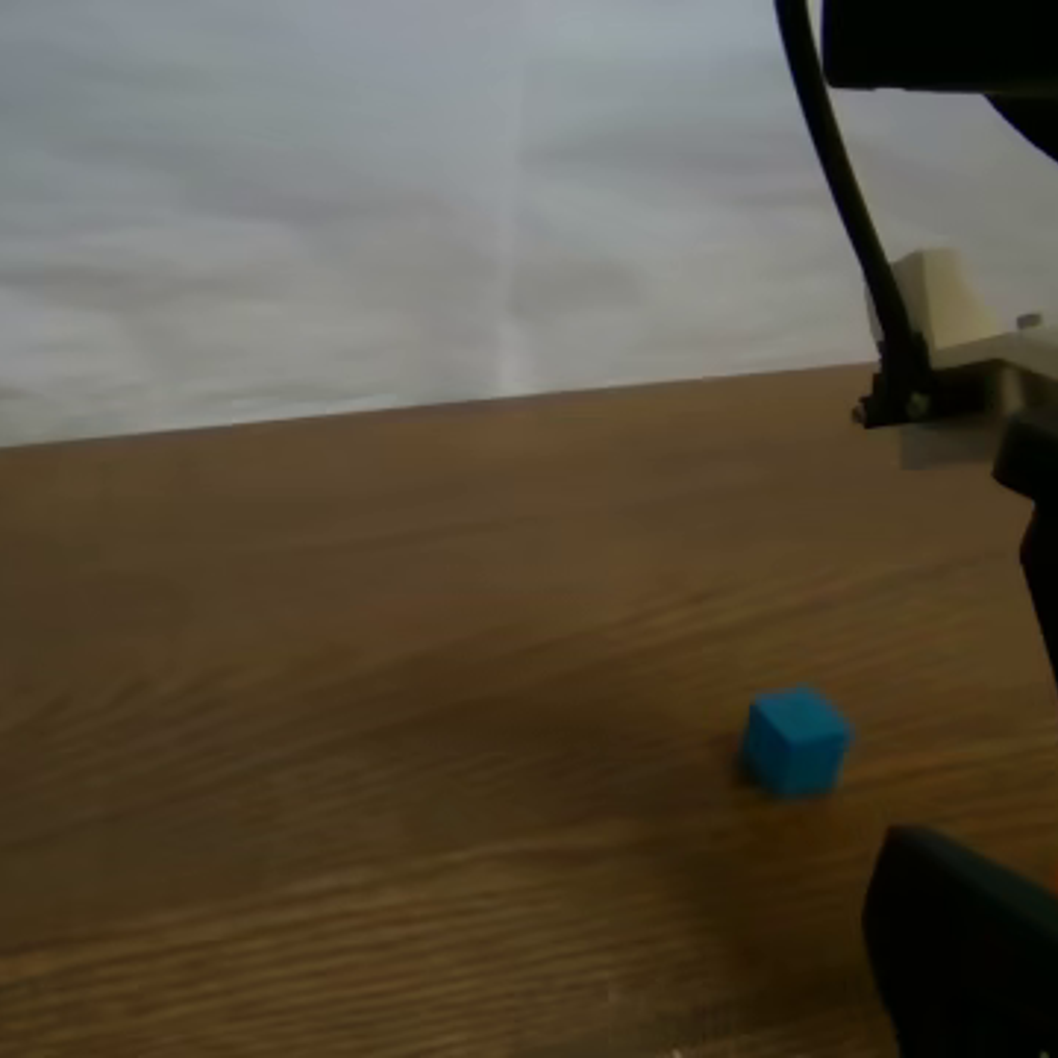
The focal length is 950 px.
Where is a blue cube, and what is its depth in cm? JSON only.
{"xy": [794, 745], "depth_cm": 34.0}
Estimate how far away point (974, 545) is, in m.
0.514
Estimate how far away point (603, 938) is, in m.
0.298
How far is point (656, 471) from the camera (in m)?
0.585
